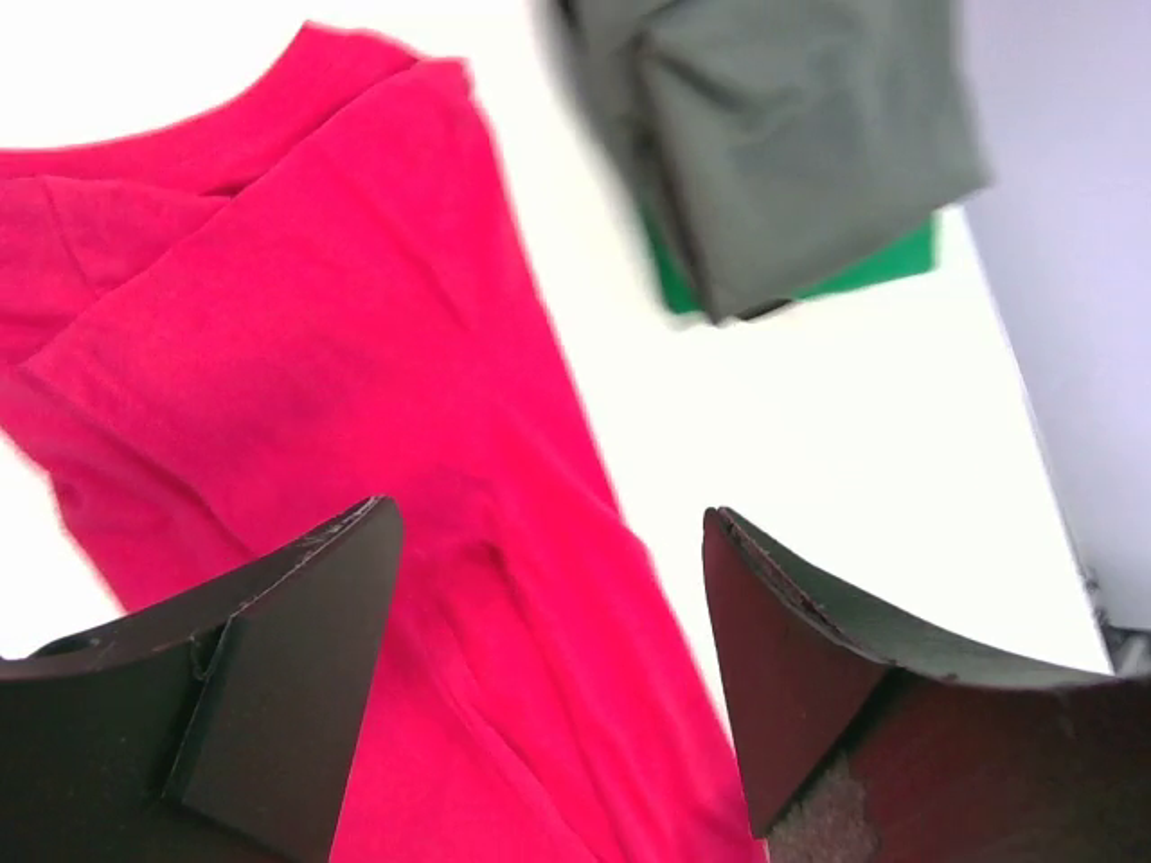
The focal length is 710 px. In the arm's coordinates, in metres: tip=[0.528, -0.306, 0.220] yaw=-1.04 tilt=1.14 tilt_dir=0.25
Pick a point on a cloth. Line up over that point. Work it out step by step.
Cloth: pixel (788, 135)
Where the gripper would land: (351, 540)
Gap right in the image ≈ 0.189 m
Gap up in the image ≈ 0.210 m
Image right, in the arm's axes = (cos(yaw), sin(yaw)) = (cos(-1.04), sin(-1.04)) = (0.506, -0.862)
Image up, in the arm's axes = (-sin(yaw), cos(yaw)) = (0.862, 0.506)
Move = gap right * image right + gap up * image up = 0.189 * (0.506, -0.862) + 0.210 * (0.862, 0.506) = (0.277, -0.057) m
Target = tip + move = (0.528, -0.306) + (0.277, -0.057) = (0.805, -0.363) m
Distance to move = sqrt(0.277^2 + (-0.057)^2) = 0.283 m
Lined up already (within 0.02 m)? 0.283 >= 0.02, so no
